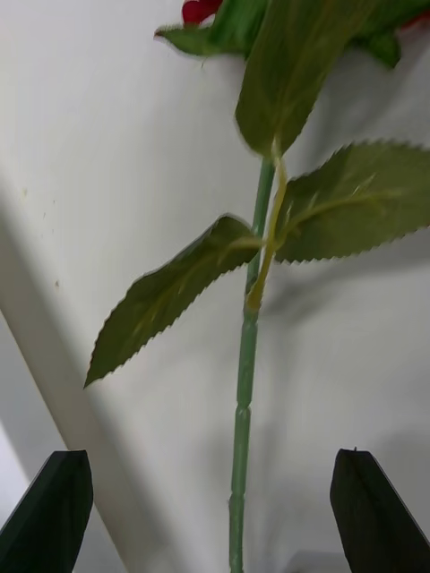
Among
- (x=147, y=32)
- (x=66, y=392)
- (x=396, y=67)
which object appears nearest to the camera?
(x=396, y=67)

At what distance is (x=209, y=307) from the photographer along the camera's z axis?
147mm

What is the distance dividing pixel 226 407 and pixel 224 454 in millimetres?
21

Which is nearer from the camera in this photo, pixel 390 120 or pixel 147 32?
pixel 390 120

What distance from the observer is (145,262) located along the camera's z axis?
0.153 meters

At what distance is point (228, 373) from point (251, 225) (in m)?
0.062

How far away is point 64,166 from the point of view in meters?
0.161

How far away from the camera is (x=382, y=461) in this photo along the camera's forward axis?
0.133 m

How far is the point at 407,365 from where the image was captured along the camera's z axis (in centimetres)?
12.8

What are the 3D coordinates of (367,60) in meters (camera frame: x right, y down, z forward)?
(0.056, -0.082, 0.125)

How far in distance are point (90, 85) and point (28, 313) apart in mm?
111

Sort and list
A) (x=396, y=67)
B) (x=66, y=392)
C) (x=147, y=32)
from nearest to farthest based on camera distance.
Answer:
(x=396, y=67), (x=147, y=32), (x=66, y=392)

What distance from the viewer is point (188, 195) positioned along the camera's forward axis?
0.146m

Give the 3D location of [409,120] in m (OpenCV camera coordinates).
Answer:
(0.070, -0.059, 0.123)

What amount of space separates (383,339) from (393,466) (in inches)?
1.91

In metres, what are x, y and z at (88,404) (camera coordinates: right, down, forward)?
(-0.059, 0.056, 0.166)

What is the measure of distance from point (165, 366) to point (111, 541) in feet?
0.235

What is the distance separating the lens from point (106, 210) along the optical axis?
0.157m

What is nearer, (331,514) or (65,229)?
(331,514)

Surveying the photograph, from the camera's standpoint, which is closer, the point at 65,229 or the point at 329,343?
the point at 329,343

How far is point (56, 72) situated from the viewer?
0.523 feet

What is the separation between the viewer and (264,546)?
14.7 cm

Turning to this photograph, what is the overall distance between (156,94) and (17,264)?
104mm
